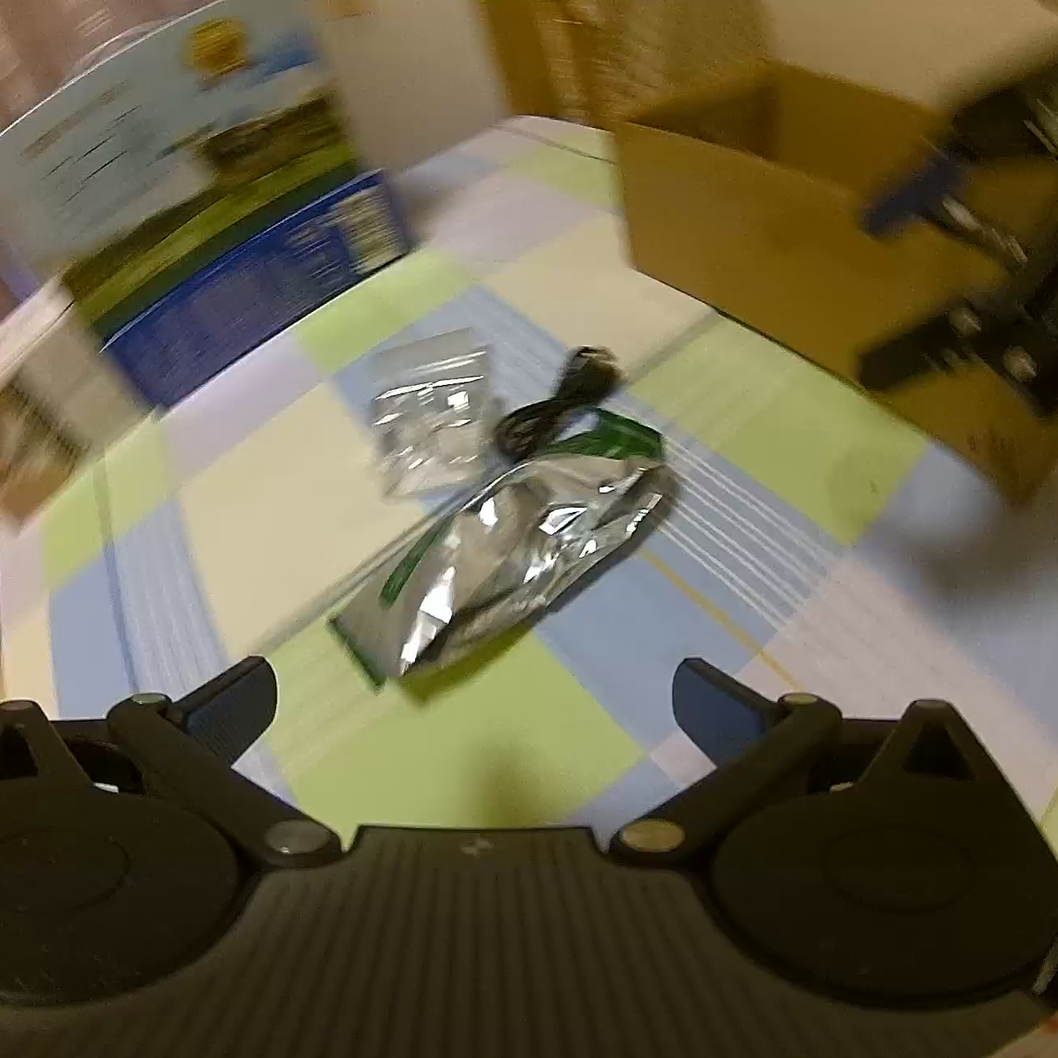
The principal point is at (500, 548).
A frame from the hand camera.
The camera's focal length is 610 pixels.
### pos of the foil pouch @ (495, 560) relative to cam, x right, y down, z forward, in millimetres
8, 20, 283

